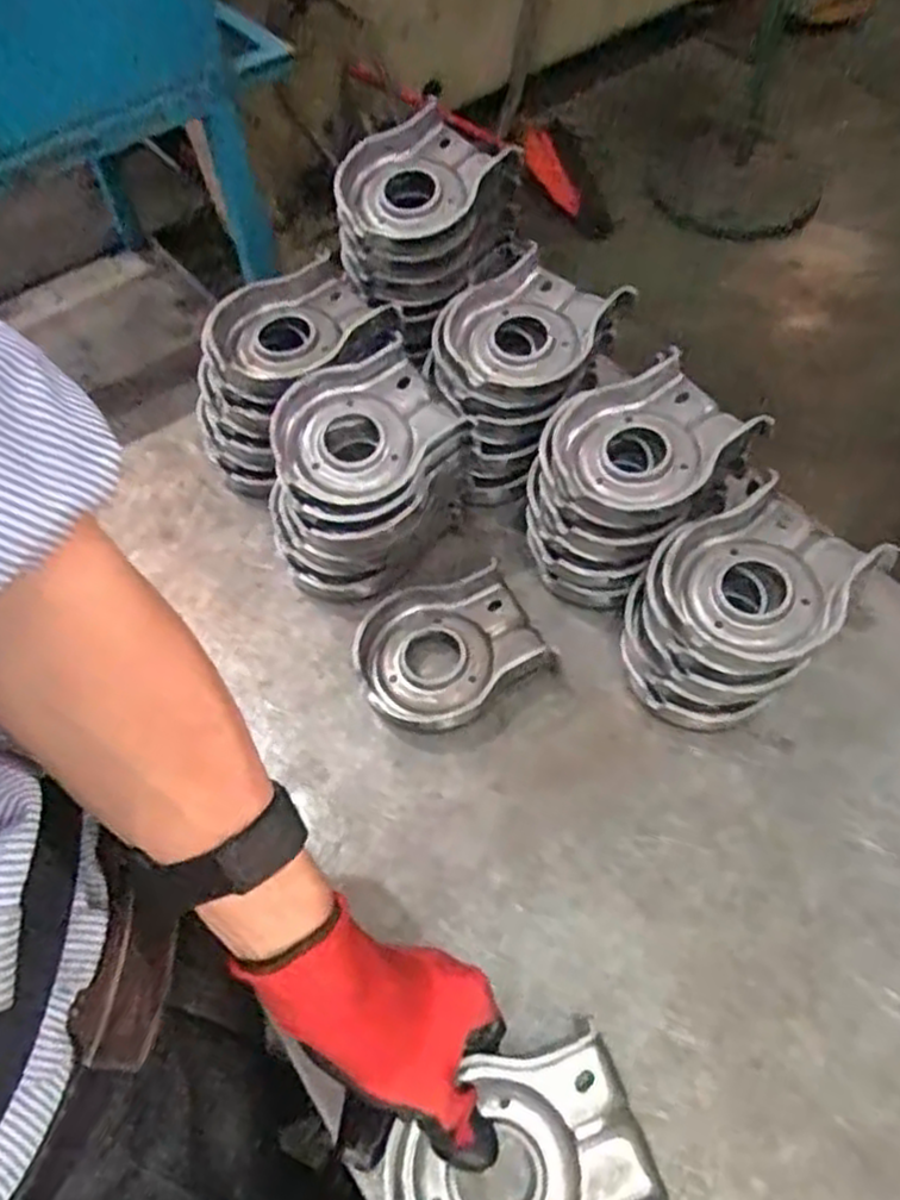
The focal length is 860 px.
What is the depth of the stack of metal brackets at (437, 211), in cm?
67.8
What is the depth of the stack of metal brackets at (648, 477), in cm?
59.2
